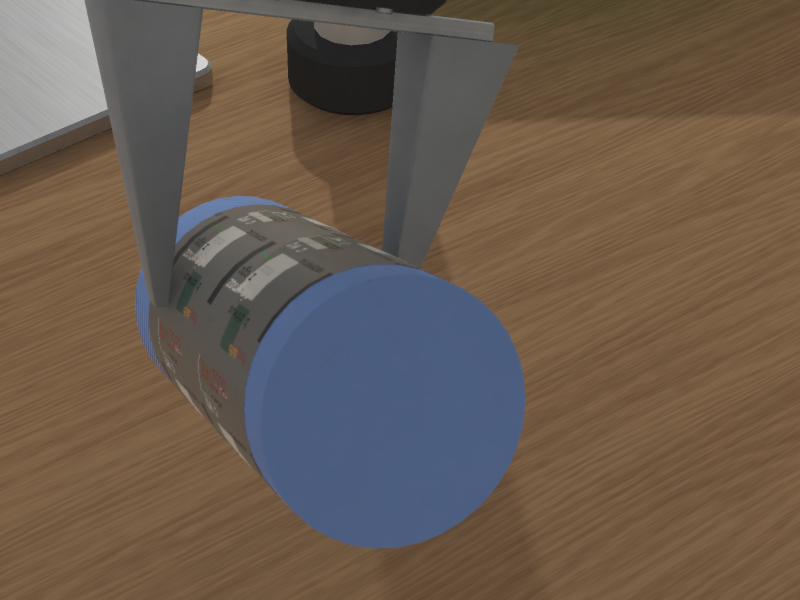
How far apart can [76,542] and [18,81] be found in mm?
306

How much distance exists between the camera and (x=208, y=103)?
0.832 meters

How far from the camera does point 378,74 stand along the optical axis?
31.80 inches

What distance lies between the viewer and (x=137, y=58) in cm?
45.6

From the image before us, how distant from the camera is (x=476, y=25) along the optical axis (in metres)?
0.500

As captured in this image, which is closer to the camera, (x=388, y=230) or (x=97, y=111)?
(x=388, y=230)

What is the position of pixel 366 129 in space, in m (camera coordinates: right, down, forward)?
(-0.017, -0.086, 0.815)

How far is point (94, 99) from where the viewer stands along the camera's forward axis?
81.2cm

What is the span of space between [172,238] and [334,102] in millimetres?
352

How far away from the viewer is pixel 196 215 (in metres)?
0.517

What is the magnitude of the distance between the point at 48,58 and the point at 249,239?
0.415m

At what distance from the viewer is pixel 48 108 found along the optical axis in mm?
805

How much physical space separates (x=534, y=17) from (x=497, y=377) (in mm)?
526

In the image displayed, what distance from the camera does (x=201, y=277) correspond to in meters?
0.465

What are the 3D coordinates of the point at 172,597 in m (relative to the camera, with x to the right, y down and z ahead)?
(-0.082, 0.107, 0.586)

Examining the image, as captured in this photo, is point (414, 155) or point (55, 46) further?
point (55, 46)

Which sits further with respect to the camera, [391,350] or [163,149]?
[163,149]

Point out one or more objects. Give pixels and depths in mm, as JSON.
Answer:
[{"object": "bottle", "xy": [337, 371], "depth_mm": 392}]
